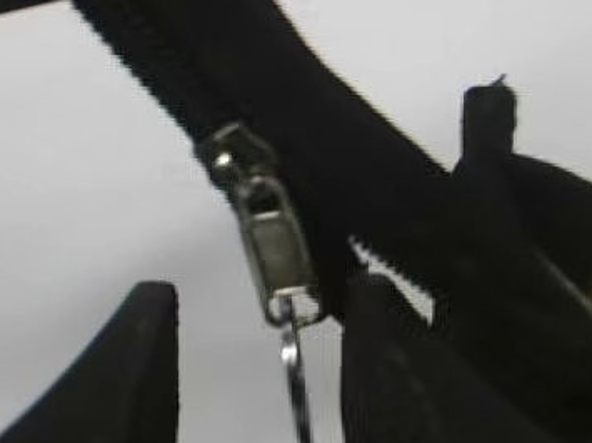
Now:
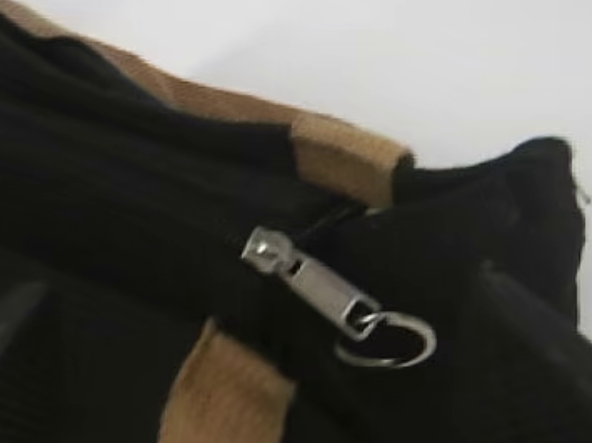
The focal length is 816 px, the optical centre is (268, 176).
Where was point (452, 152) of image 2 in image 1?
out of view
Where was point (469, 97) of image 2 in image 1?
out of view
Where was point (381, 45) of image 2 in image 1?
out of view
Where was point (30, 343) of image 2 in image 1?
on the gripper
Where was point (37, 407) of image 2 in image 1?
on the gripper
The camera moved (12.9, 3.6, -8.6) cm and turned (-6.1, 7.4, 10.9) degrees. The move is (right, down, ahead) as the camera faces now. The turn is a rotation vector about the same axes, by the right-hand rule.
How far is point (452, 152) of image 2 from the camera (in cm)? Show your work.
In image 1: out of view, so can't triangulate
Depth ≈ 34.4 cm
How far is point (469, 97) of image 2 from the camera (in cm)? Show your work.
In image 1: out of view, so can't triangulate
Depth ≈ 35.5 cm
